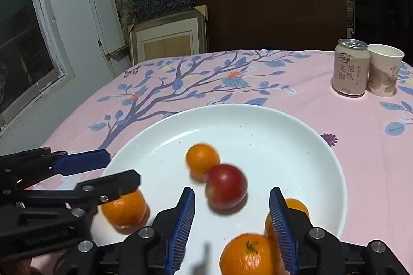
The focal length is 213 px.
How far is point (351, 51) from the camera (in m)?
0.280
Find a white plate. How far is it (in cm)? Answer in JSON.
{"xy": [266, 125], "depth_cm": 26.6}
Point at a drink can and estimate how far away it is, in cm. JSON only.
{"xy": [351, 71], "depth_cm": 29.8}
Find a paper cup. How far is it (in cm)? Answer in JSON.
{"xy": [384, 70], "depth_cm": 28.0}
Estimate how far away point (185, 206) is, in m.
0.099
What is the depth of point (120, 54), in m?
1.386
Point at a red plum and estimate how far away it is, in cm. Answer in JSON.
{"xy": [227, 187], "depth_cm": 17.8}
